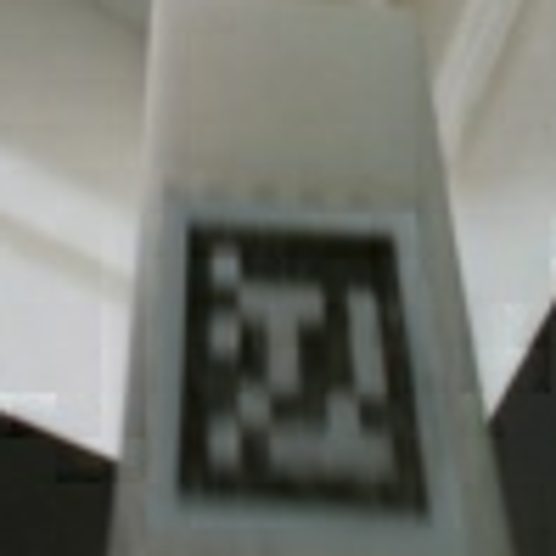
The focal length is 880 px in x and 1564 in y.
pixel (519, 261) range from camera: 13.2 centimeters
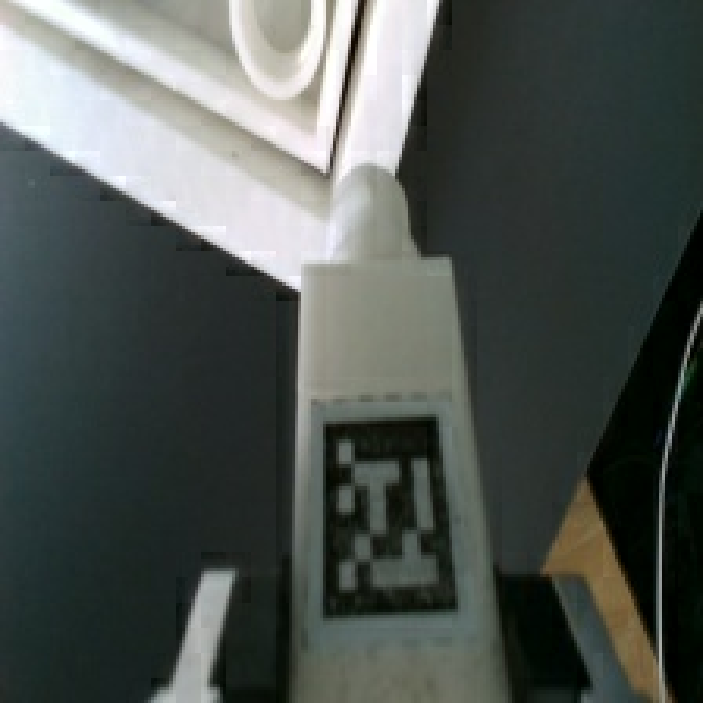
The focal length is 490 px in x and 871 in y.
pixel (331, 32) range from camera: 17.7 centimeters
